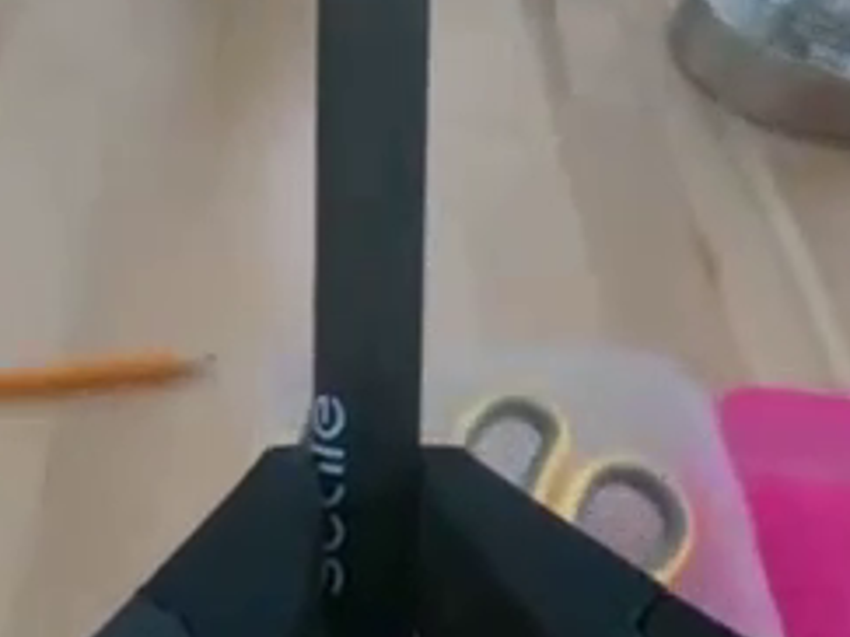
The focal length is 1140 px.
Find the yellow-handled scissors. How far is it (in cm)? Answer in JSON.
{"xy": [606, 495], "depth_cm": 33.4}
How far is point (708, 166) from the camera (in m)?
0.485
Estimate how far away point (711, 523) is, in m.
0.318
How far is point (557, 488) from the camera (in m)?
0.330
